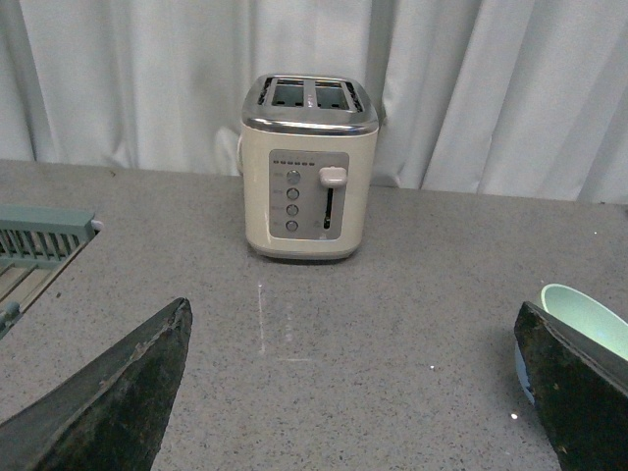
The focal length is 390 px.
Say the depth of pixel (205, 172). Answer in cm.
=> 72 cm
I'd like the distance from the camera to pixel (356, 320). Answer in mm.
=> 427 mm
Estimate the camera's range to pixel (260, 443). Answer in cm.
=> 31 cm
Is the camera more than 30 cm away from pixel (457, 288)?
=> yes
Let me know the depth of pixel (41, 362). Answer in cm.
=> 36 cm
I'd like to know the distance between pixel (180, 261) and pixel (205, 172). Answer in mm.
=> 273 mm
